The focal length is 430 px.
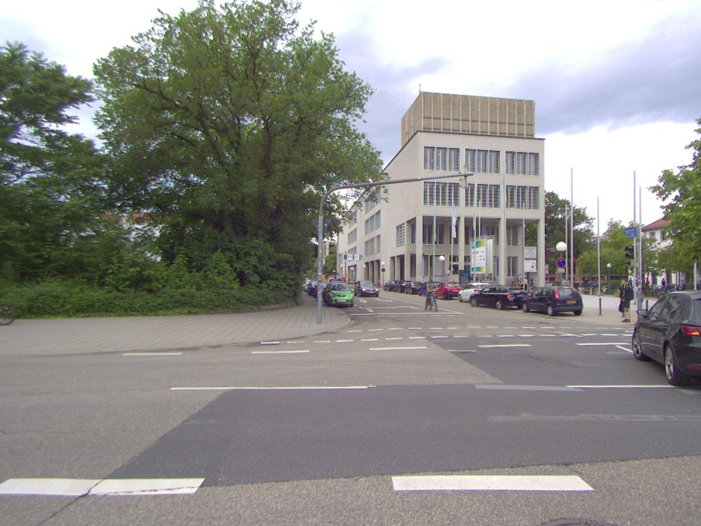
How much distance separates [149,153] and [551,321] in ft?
66.9

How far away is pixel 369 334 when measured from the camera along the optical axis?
1272cm

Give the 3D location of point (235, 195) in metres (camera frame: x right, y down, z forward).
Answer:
(-6.64, -3.74, 25.28)

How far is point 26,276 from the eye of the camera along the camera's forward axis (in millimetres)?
17507

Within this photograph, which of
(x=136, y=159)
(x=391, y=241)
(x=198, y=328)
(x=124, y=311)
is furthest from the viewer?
(x=391, y=241)

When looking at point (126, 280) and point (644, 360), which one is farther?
point (126, 280)

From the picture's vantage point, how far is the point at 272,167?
24.7 meters

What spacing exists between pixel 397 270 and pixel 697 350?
57897mm

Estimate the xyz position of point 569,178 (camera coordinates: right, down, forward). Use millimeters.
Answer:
(16695, -6177, 32638)

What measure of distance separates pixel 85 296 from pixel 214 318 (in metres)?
5.04

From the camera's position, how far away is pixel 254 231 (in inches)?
1008

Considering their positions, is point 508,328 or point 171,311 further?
point 171,311

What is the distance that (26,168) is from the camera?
68.4 ft

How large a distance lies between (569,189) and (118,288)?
30680mm

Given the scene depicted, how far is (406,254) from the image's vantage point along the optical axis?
5817cm

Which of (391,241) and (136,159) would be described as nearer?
(136,159)

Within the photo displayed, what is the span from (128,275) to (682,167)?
27.9 metres

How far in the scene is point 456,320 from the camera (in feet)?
55.0

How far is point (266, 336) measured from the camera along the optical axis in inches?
489

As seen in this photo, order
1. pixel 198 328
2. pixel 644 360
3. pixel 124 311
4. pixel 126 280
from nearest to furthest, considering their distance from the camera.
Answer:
pixel 644 360 < pixel 198 328 < pixel 124 311 < pixel 126 280

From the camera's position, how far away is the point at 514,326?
1447 centimetres

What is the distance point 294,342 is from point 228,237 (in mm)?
13143

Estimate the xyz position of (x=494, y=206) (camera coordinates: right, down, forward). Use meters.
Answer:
(18.23, -6.85, 54.38)
